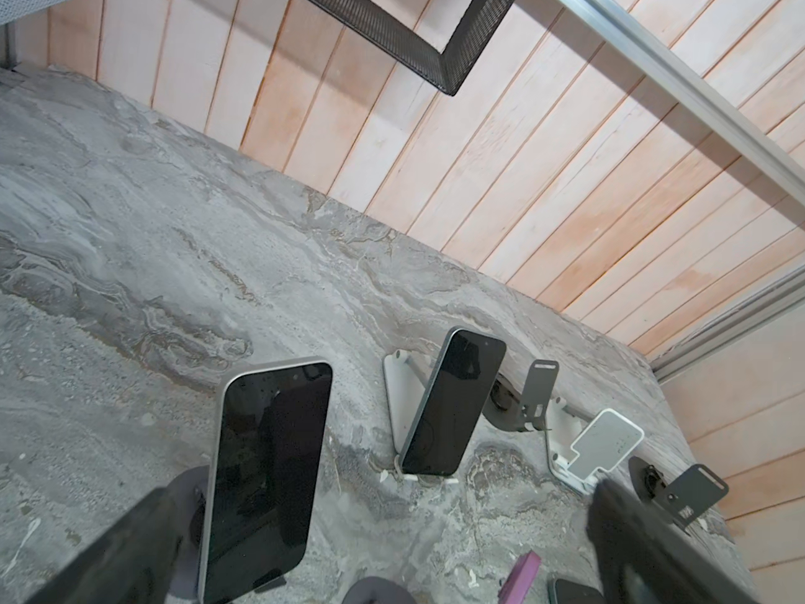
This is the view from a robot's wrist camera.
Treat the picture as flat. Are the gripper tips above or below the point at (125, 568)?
The gripper tips appear above the point at (125, 568) in the picture.
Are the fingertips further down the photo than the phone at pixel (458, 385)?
Yes.
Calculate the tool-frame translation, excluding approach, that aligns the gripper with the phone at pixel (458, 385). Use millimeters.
The alignment correction needed for the phone at pixel (458, 385) in the tool frame is 77 mm right and 188 mm down.
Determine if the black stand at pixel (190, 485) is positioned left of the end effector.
yes
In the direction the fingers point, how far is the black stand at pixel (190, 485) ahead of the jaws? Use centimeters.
Approximately 15.8 cm.
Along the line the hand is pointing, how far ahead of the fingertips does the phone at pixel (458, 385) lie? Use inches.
Estimated 9.9 in.
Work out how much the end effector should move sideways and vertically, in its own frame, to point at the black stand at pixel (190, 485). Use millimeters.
The alignment correction needed for the black stand at pixel (190, 485) in the end effector's frame is 146 mm left and 195 mm down.
